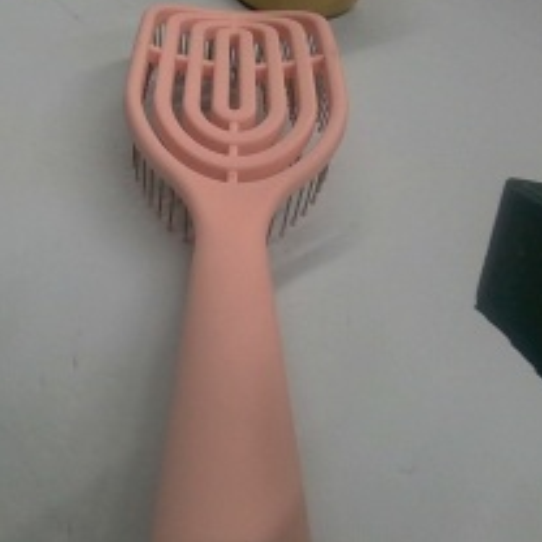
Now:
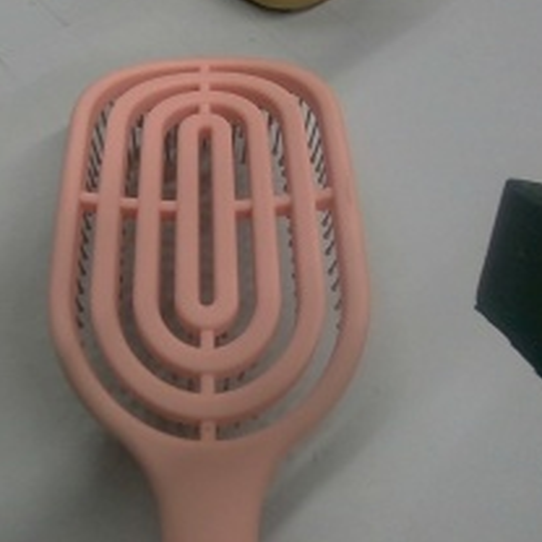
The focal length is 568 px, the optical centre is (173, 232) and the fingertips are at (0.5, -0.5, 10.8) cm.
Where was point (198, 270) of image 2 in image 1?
[228, 92]
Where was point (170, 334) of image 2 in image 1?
[208, 122]
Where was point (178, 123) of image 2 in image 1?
[216, 30]
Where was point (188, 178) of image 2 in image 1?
[223, 53]
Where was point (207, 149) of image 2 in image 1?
[235, 49]
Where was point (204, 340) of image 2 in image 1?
[232, 127]
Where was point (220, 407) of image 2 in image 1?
[241, 163]
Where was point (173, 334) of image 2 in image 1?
[210, 122]
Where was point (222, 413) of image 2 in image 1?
[243, 166]
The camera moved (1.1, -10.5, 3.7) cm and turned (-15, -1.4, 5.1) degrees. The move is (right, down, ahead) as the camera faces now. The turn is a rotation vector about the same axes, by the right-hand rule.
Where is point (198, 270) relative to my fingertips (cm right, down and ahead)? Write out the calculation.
Match in image 1: (228, 92)
Lens distortion: small
Without the rotation = (228, 92) rotated by (15, 1.4, -5.1) degrees = (228, -87)
Shift in y = -87 - 270 = -357 px
Pixels from centre = -87 - 232 = -319 px
Depth = (focal length × move down - pixels from centre × move ahead) / shift = (568 × (-10.5) - (-319) × 3.7) / (-357) = (-5964 - (-1180.3)) / (-357) = -4783.7 / (-357) = 13.4 cm
Right of the camera = (x - centre x) × depth / focal length = (198 - 173) × 13.4 / 568 = 0.6 cm
Down from the camera = (y - centre y) × depth / focal length = (270 - 232) × 13.4 / 568 = 0.9 cm
Offset = (right, down, depth) - fingertips = (0.6, 0.9, 13.4) - (0.5, -0.5, 10.8) = (0.1, 1.4, 2.6) cm
If I closed now, would that point be between the fingertips? no
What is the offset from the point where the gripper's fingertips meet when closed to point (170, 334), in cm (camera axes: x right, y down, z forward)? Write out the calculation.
Match in image 1: (208, 122)
Lens distortion: small
Without the rotation = (208, 122) rotated by (15, 1.4, -5.1) degrees = (208, -48)
Shift in y = -48 - 334 = -382 px
Pixels from centre = -48 - 232 = -280 px
Depth = (focal length × move down - pixels from centre × move ahead) / shift = (568 × (-10.5) - (-280) × 3.7) / (-382) = (-5964 - (-1036)) / (-382) = -4928 / (-382) = 12.9 cm
Right of the camera = (x - centre x) × depth / focal length = (170 - 173) × 12.9 / 568 = -0.1 cm
Down from the camera = (y - centre y) × depth / focal length = (334 - 232) × 12.9 / 568 = 2.3 cm
Offset = (right, down, depth) - fingertips = (-0.1, 2.3, 12.9) - (0.5, -0.5, 10.8) = (-0.6, 2.8, 2.1) cm
If I closed now, would that point be between the fingertips? no
